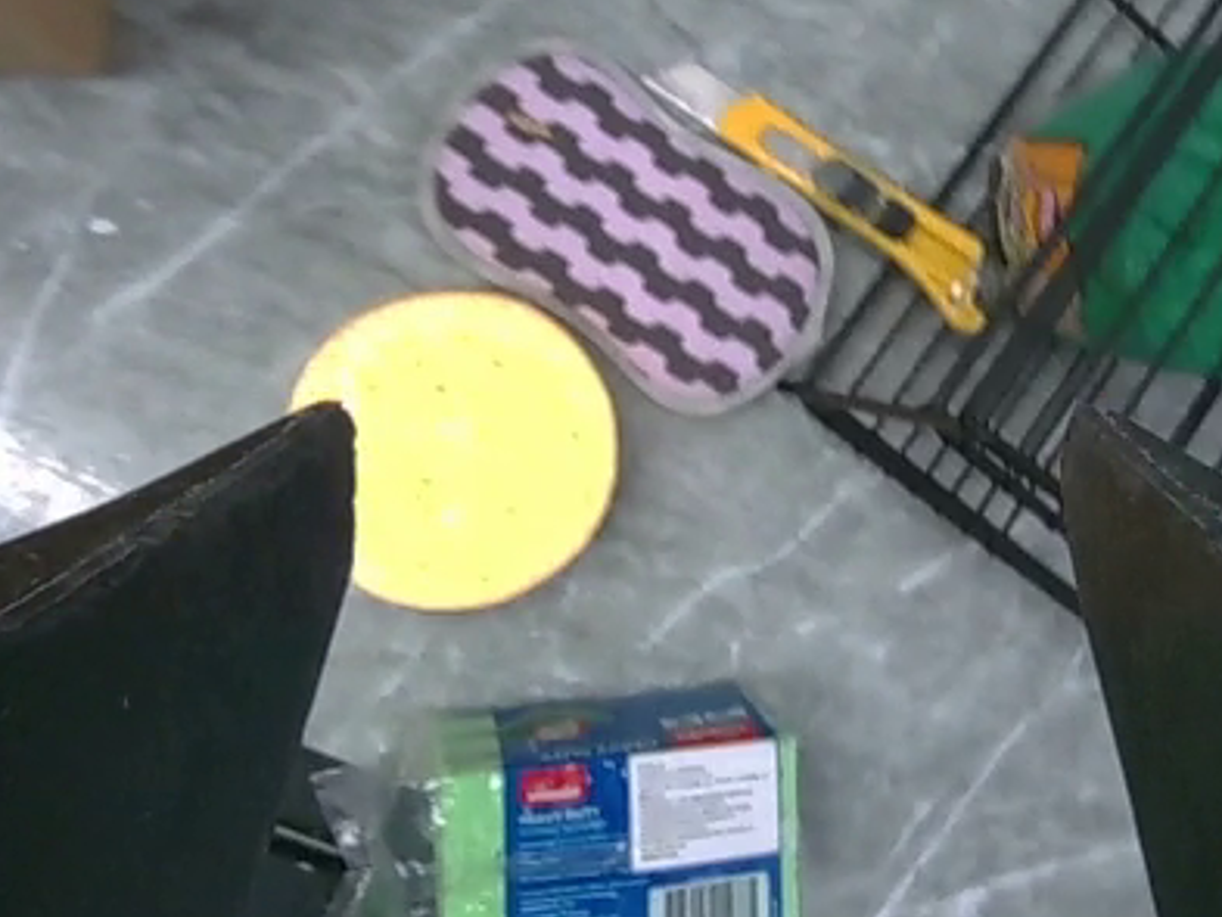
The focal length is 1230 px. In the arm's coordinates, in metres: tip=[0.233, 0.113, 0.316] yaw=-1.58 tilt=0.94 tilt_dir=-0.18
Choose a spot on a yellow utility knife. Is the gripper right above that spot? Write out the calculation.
Yellow utility knife: pixel (909, 231)
Where the gripper would land: (562, 378)
Error right in the image ~ 0.131 m
Error up in the image ~ 0.053 m
Image right, in the arm's axes = (cos(yaw), sin(yaw)) = (cos(-1.58), sin(-1.58)) = (-0.009, -1.000)
Image up, in the arm's axes = (-sin(yaw), cos(yaw)) = (1.000, -0.009)
Move = error right * image right + error up * image up = 0.131 * (-0.009, -1.000) + 0.053 * (1.000, -0.009) = (0.052, -0.131) m
Target = tip + move = (0.233, 0.113) + (0.052, -0.131) = (0.285, -0.018) m
Distance to move = sqrt(0.052**2 + (-0.131)**2) = 0.141 m
Lined up (within 0.02 m)? 0.141 >= 0.02, so no
